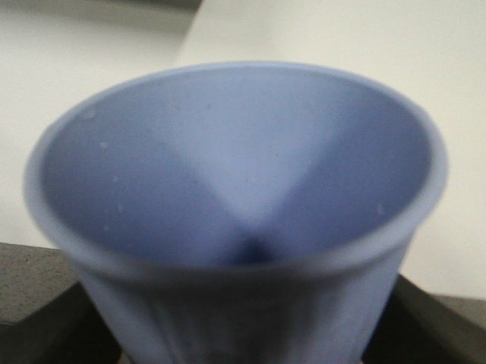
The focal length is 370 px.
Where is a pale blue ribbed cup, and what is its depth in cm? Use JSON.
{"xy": [235, 220], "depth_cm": 13.6}
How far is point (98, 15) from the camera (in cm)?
32.0
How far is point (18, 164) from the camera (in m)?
0.40
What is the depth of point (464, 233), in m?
0.42
